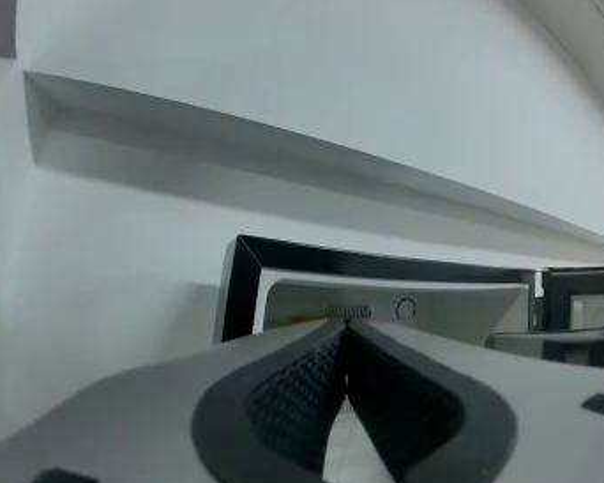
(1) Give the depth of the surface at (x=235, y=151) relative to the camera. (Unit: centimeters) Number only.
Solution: 63.9
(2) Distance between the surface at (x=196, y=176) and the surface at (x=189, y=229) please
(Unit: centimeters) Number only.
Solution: 12.6
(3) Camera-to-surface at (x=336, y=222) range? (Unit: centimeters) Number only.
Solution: 72.0
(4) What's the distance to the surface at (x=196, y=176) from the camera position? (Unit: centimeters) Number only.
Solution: 61.2
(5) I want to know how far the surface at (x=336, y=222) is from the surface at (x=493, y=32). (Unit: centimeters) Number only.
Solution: 122.5
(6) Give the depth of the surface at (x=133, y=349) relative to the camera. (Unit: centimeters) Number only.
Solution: 55.8
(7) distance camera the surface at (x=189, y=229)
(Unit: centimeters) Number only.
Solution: 60.6
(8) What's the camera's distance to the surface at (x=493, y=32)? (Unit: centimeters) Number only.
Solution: 82.1
